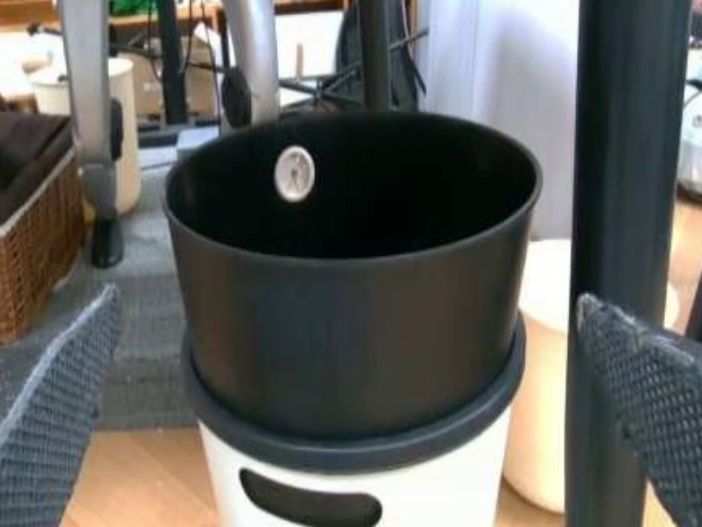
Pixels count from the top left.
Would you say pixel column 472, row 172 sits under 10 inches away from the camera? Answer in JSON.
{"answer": false}
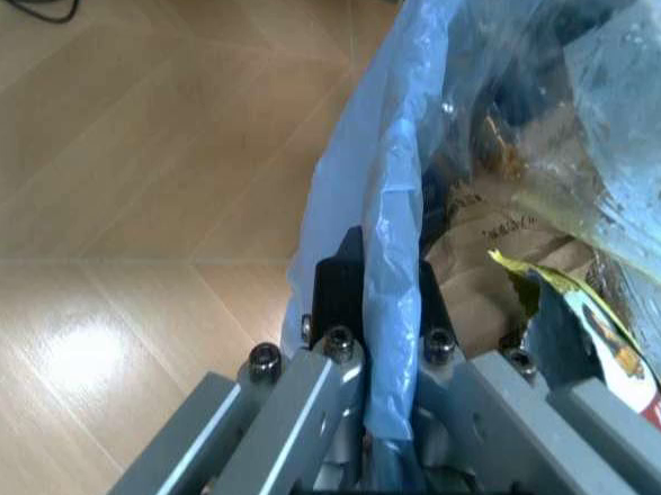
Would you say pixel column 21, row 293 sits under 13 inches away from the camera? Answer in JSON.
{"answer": false}
